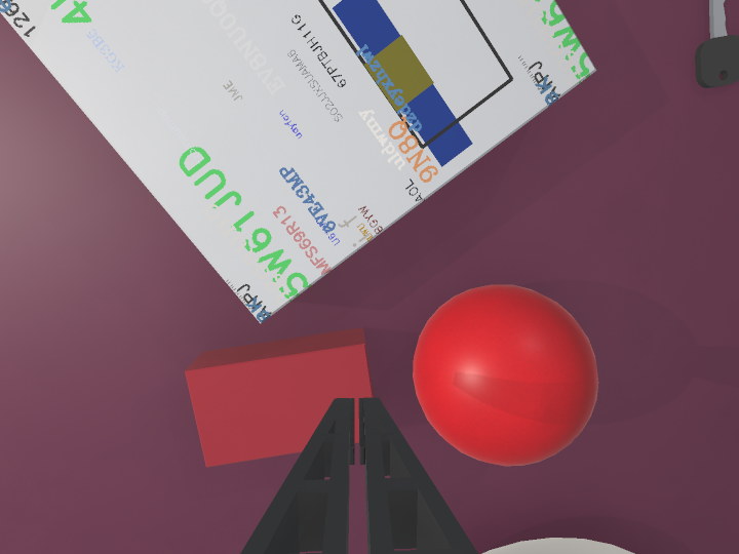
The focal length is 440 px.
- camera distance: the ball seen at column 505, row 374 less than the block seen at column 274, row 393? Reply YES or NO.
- YES
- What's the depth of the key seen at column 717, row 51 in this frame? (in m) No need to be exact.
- 0.18 m
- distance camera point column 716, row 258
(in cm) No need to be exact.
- 20 cm
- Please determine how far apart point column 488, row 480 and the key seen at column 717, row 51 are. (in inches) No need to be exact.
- 8 in
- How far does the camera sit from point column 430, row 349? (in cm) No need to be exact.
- 16 cm
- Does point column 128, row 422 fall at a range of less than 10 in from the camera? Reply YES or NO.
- YES
